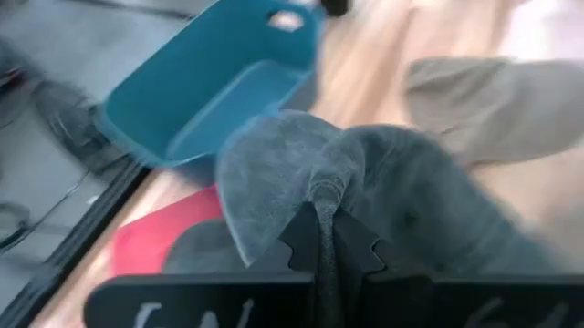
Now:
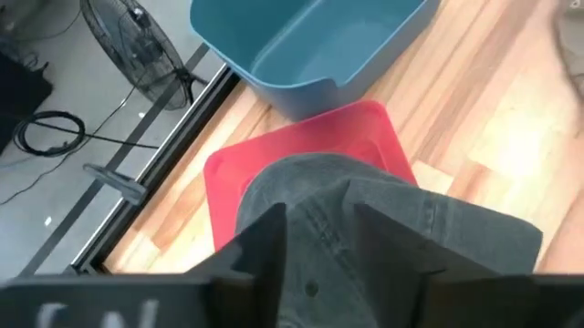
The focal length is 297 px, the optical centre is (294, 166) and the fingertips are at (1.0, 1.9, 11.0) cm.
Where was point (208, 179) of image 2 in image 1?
[117, 252]
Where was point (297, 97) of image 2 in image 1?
[199, 169]
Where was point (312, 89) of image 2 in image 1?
[204, 163]
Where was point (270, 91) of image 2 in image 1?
[177, 167]
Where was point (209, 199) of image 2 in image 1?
[117, 270]
